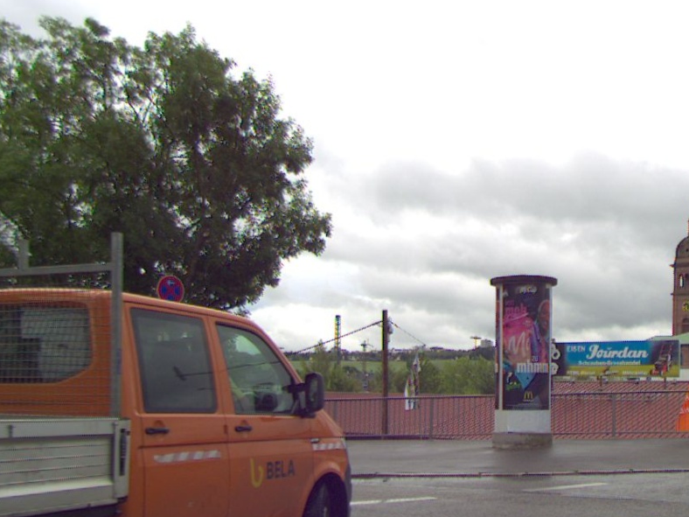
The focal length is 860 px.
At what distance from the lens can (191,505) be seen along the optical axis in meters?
4.95

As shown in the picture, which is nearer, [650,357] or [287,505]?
[287,505]

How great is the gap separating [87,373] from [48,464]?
54 cm

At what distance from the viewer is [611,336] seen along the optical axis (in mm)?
49472

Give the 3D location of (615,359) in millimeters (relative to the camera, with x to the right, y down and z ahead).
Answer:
(15867, 5574, 48951)

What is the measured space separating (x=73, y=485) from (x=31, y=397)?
0.47 m

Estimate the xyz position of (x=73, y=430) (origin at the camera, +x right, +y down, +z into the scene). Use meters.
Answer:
(-1.30, 0.81, 4.23)

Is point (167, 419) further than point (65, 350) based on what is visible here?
Yes

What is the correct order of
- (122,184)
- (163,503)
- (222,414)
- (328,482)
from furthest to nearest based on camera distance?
(122,184), (328,482), (222,414), (163,503)

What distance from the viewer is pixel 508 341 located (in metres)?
17.6

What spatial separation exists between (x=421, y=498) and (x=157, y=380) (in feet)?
20.7

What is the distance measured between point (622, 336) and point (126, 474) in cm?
4765

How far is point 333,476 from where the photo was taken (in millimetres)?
6357

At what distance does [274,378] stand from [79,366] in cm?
183

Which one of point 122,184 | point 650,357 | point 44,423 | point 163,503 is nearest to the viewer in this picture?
point 44,423

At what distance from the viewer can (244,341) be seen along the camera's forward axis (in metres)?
5.95

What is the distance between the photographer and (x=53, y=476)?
4050mm

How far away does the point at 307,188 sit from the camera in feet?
98.5

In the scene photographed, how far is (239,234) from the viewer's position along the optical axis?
29019mm

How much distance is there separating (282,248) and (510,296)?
38.3ft

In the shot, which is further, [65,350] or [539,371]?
[539,371]

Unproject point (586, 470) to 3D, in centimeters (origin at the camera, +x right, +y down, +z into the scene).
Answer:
(403, 338, 1383)

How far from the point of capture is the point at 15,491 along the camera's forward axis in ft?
12.8
